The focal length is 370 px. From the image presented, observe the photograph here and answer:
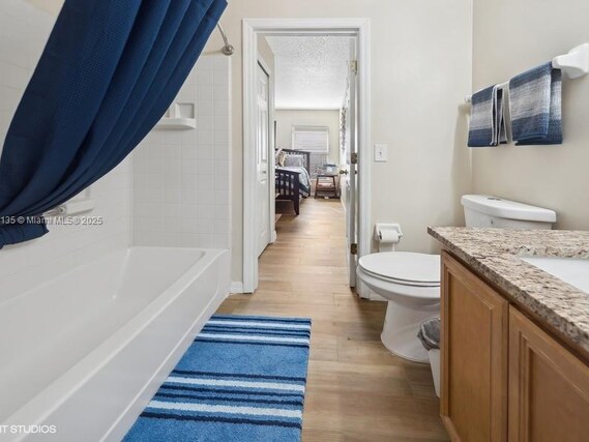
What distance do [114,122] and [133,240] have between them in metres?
1.58

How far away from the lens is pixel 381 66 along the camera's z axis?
7.98ft

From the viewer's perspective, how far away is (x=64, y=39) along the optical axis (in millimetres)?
930

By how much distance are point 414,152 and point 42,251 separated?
2.15m

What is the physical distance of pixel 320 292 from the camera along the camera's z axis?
2.73 m

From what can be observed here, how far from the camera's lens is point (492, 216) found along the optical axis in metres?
1.75

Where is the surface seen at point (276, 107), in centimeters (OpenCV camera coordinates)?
(-44, -285, 937)

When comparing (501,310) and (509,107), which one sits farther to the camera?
(509,107)

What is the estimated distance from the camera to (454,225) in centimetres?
246

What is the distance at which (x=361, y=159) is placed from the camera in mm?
2486

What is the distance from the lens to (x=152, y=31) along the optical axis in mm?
1031

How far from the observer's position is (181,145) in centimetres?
248

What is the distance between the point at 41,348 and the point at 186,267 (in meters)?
0.81

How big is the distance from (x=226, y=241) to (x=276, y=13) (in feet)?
5.02

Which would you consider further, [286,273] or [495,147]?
[286,273]

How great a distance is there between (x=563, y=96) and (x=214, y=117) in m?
1.89

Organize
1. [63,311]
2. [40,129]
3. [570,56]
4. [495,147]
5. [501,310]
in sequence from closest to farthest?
[501,310], [40,129], [570,56], [63,311], [495,147]

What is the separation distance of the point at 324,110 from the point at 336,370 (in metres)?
8.51

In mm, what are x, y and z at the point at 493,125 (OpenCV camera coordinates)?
(1024, -490, 1915)

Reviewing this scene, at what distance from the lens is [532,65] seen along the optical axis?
1.73 meters

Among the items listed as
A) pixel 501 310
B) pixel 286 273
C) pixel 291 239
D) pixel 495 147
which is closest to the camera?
pixel 501 310

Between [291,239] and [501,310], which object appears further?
[291,239]

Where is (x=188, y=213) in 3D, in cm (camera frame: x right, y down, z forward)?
(-71, -5, 251)
